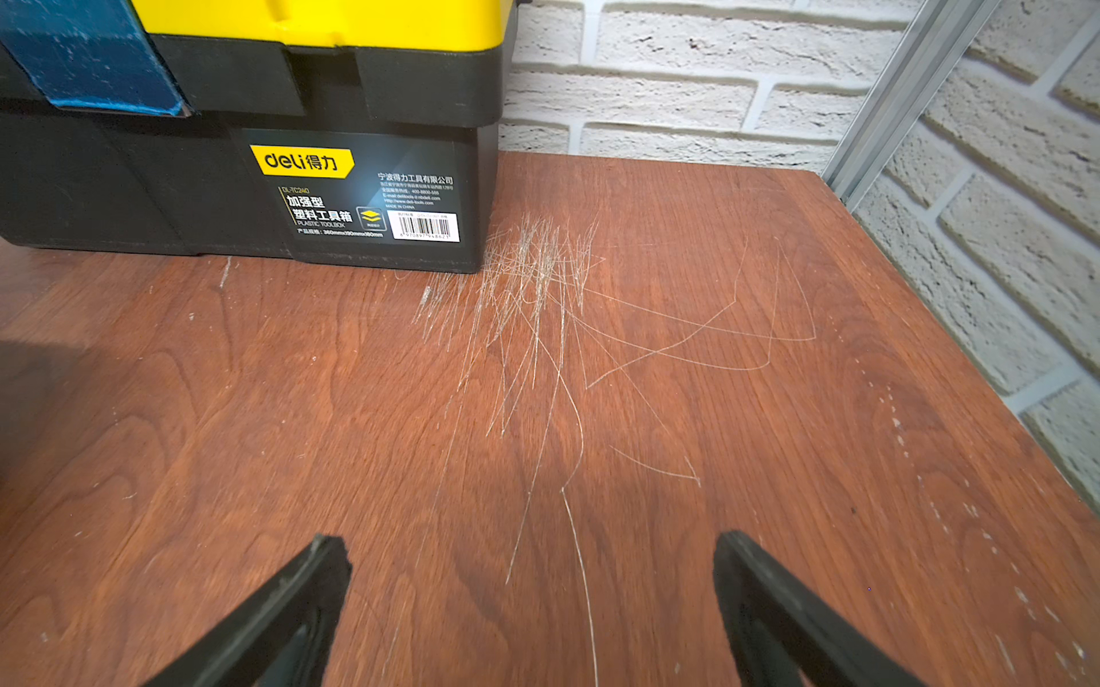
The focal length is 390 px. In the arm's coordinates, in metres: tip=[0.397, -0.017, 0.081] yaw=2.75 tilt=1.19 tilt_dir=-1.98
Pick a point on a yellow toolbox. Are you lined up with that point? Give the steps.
Yellow toolbox: pixel (250, 178)
Where the gripper would land, going straight down: (530, 613)
Error right in the picture ≈ -0.169 m
Error up in the picture ≈ 0.187 m
Picture right, in the arm's axes = (cos(yaw), sin(yaw)) = (cos(2.75), sin(2.75)) = (-0.924, 0.382)
Picture up, in the arm's axes = (-sin(yaw), cos(yaw)) = (-0.382, -0.924)
Move = error right × picture right + error up × picture up = -0.169 × (-0.924, 0.382) + 0.187 × (-0.382, -0.924) = (0.085, -0.237) m
New position = tip + move = (0.397, -0.017) + (0.085, -0.237) = (0.482, -0.254) m
Distance to move = √(0.085² + (-0.237)²) = 0.252 m
Lined up (within 0.02 m)? 0.252 ≥ 0.02, so no
